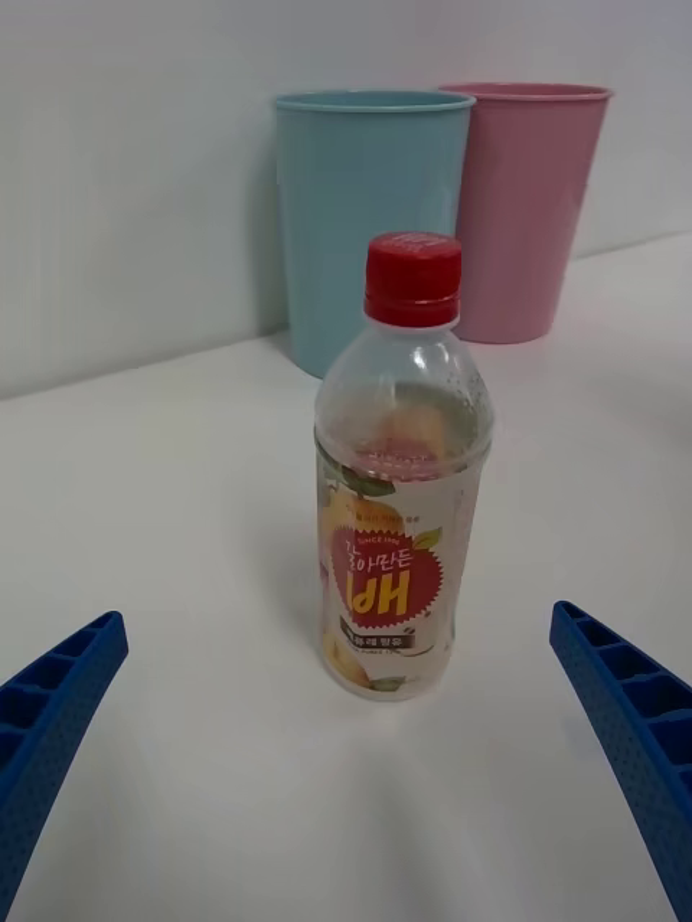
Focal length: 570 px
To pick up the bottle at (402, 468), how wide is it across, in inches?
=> approx. 2.4 in
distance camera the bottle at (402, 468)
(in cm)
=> approx. 19.3 cm
